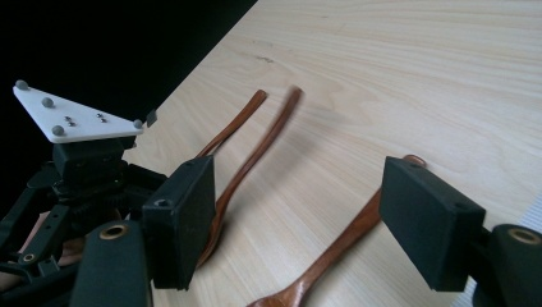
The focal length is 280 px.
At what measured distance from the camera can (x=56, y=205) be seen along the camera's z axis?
0.670 ft

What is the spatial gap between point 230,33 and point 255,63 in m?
0.159

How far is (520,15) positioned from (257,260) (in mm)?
249

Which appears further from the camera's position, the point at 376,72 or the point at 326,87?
the point at 326,87

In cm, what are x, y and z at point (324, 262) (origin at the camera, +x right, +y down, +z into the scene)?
(3.1, 6.4, 16.2)

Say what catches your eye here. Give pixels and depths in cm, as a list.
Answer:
- tabletop [398,77]: 22.1 cm

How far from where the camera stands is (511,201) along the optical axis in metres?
0.136

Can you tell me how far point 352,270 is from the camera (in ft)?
0.528

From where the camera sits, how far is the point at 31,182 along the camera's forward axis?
21.0 centimetres

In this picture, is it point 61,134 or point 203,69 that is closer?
point 61,134

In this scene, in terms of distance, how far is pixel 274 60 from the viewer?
352mm

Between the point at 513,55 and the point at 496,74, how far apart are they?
0.055 feet

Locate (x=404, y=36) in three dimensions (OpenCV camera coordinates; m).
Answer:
(0.117, -0.102, 0.242)

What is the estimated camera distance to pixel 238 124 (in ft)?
1.017

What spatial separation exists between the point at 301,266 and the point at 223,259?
7.1cm

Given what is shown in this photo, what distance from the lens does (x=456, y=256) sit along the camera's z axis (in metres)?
0.067

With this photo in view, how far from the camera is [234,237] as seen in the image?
0.226 meters

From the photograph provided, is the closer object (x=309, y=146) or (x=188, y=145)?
(x=309, y=146)
